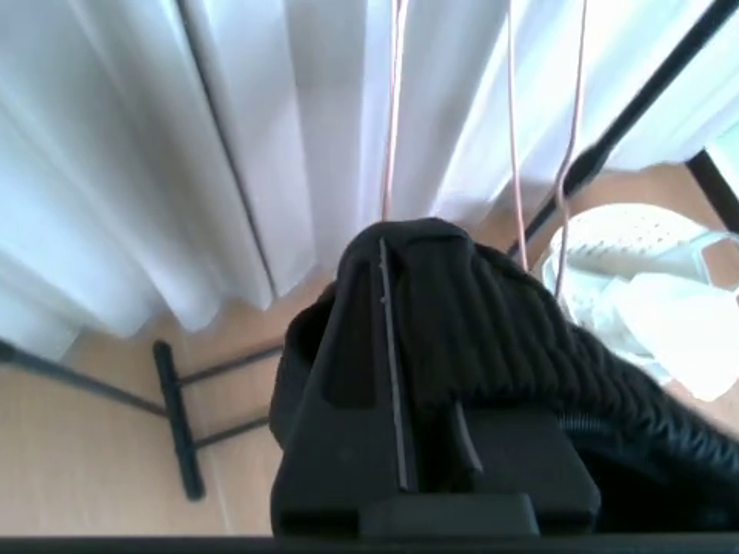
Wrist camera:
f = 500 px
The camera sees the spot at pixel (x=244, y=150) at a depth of 73 centimeters.
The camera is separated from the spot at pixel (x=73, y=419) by 124 centimeters.
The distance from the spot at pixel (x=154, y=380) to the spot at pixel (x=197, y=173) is 72 centimeters.
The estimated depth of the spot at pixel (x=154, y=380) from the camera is 129 centimeters.
